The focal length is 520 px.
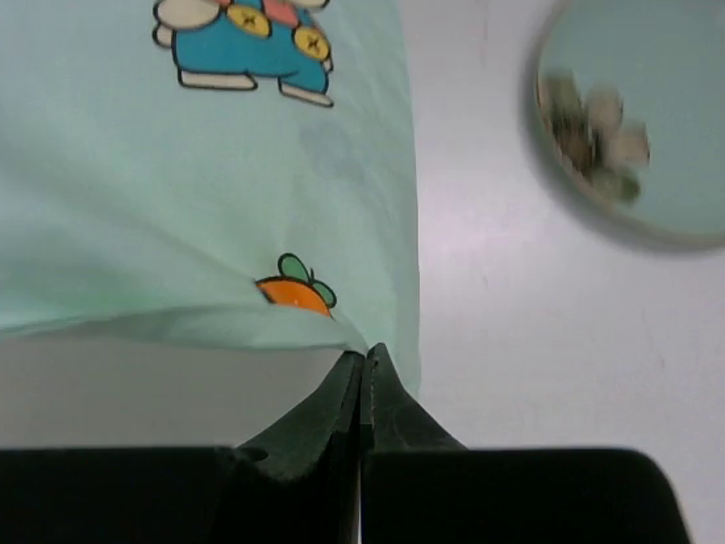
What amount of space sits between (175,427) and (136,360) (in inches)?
1.72

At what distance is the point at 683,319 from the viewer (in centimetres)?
30.9

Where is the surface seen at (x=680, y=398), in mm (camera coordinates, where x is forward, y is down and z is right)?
(302, 77, 193)

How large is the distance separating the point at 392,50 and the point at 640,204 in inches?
7.06

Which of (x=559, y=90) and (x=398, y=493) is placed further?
(x=559, y=90)

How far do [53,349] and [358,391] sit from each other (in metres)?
0.254

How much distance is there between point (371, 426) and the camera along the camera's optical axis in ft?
0.286

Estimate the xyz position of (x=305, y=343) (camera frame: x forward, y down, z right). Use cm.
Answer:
(18.7, 2.6, -2.0)

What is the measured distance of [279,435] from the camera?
0.085 m

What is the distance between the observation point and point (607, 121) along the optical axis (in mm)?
322

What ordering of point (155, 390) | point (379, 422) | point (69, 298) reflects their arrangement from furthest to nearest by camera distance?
point (155, 390) → point (69, 298) → point (379, 422)

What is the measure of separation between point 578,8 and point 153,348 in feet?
1.106

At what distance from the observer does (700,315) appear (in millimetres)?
310

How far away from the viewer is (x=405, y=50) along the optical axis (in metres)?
0.324

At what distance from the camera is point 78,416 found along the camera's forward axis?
0.947ft

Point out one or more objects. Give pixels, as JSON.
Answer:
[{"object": "placemat", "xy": [159, 169]}]

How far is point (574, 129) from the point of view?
0.320 metres

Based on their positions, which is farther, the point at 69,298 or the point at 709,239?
the point at 709,239
